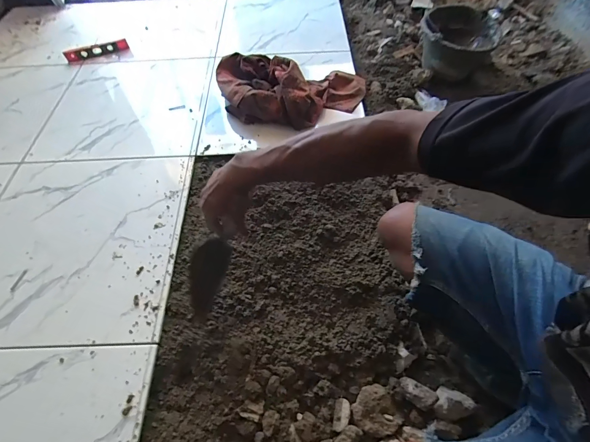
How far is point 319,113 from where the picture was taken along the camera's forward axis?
3.088 feet

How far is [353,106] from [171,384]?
907 mm

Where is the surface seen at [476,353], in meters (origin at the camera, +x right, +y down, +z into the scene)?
(0.295, 0.216, 0.501)

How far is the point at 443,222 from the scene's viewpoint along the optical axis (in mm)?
505

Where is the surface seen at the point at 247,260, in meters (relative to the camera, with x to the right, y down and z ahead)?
(-0.108, 0.091, 0.705)

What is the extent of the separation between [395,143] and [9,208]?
0.947 m

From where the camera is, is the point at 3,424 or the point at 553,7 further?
the point at 553,7

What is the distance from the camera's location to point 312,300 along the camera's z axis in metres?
0.655

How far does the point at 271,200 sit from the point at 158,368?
0.430 metres

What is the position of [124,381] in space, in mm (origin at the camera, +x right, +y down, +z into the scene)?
(-317, 299, 572)

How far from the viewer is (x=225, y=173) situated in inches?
17.41

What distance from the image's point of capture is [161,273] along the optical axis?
2.233ft

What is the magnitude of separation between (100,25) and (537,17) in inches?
74.16

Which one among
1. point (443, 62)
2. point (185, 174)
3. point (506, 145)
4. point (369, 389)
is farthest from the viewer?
point (443, 62)

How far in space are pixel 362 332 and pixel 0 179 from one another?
1.059 m

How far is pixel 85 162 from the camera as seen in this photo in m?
0.896

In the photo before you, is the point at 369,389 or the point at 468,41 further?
the point at 468,41

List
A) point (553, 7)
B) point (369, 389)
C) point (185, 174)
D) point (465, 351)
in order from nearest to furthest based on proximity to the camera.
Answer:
point (465, 351) → point (369, 389) → point (185, 174) → point (553, 7)

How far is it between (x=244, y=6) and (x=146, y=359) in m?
1.419

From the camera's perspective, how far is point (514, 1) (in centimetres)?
139.3

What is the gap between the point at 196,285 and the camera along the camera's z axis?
53.5 cm

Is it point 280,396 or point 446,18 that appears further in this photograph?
point 446,18

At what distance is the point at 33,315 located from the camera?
0.641 m
